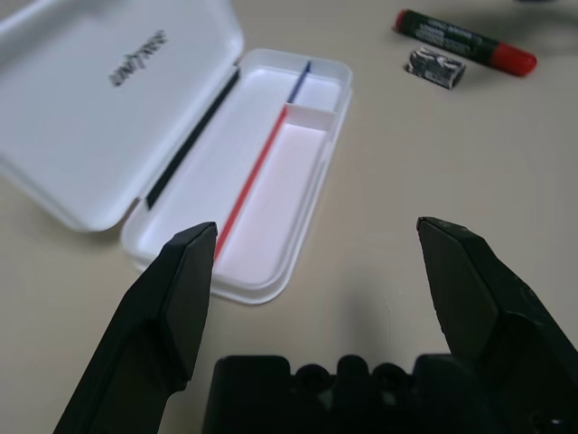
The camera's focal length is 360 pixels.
farther object (point (106, 65) | point (162, 110)): point (162, 110)
the red marker at (466, 41) z distance from camera (cm): 30.7
farthest of point (198, 231) and point (469, 46): point (469, 46)
